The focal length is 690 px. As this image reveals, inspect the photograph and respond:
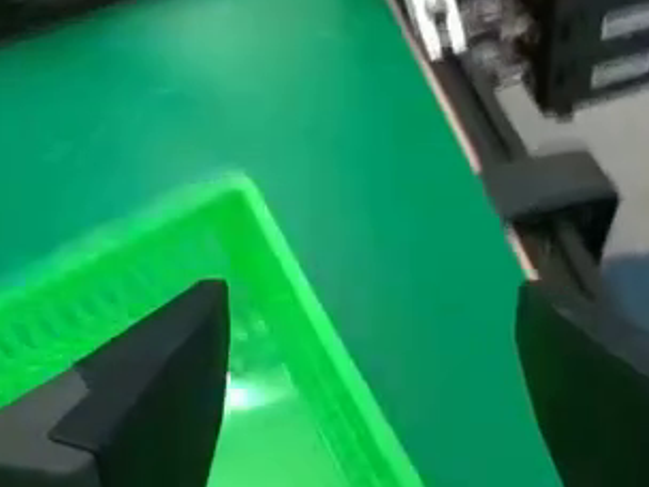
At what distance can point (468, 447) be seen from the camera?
20.8 cm

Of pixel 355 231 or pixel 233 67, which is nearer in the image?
pixel 355 231

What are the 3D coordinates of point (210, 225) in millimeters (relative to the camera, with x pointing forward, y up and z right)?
(204, 6, -34)

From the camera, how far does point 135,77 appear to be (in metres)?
0.336

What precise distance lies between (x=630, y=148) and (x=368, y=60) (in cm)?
87.1

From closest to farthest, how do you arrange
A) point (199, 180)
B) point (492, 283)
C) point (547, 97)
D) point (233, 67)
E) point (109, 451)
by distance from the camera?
point (109, 451) → point (492, 283) → point (199, 180) → point (233, 67) → point (547, 97)

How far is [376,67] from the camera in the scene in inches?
12.06

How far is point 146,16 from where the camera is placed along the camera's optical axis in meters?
0.363

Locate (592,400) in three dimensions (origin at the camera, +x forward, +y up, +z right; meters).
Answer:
(0.084, -0.018, 0.031)

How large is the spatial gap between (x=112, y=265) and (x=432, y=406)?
4.16 inches

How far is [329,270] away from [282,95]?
97mm

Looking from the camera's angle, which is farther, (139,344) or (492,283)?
(492,283)

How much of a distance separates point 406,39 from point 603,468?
10.22 inches

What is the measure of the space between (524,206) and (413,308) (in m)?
0.052

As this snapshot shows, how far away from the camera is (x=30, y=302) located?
0.199 metres

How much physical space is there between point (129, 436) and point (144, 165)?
24.7 centimetres

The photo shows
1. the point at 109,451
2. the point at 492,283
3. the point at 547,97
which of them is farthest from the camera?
the point at 547,97

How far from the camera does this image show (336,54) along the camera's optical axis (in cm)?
31.6

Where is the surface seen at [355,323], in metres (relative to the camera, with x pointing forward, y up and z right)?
(0.238, -0.027, 0.010)

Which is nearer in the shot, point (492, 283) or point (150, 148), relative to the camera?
point (492, 283)

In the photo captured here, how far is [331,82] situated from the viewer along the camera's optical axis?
0.307 meters

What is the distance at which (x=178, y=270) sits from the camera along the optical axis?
212 millimetres

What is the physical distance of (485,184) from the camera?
0.252 metres
